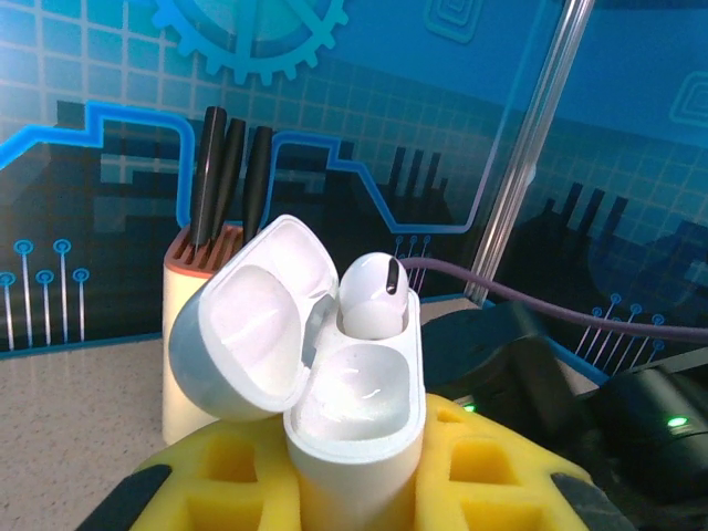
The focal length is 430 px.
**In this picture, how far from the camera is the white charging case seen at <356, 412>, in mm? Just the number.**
67

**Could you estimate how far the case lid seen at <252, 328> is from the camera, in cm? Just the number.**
6.6

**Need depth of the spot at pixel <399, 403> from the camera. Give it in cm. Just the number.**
6.6

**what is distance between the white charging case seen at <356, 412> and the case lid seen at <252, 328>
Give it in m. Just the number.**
0.021

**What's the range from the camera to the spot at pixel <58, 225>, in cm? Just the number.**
50.0

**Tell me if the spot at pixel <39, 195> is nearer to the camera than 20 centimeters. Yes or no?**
No

